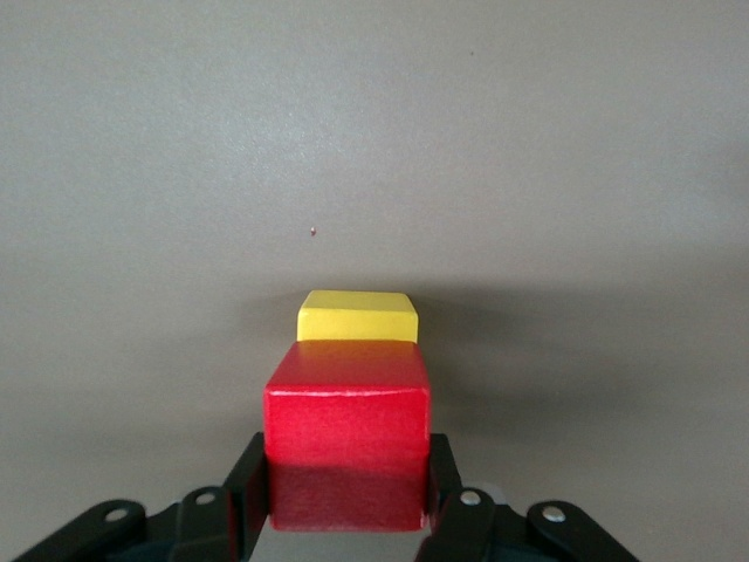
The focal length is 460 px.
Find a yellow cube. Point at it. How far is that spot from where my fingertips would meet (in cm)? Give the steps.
Where the fingertips would meet: at (349, 457), depth: about 16.4 cm
Yellow cube: at (357, 317), depth: about 17.9 cm
Forward = object depth - fingertip depth = 17.9 - 16.4 = 1.5 cm
Right of the fingertips: about 0.2 cm
Down from the fingertips: about -5.0 cm
Straight-line distance = sqrt(forward^2 + right^2 + down^2) = sqrt(1.5^2 + 0.2^2 + (-5.0)^2) = 5.2 cm
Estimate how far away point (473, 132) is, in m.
0.214
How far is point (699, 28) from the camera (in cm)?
21.0
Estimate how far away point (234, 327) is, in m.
0.226
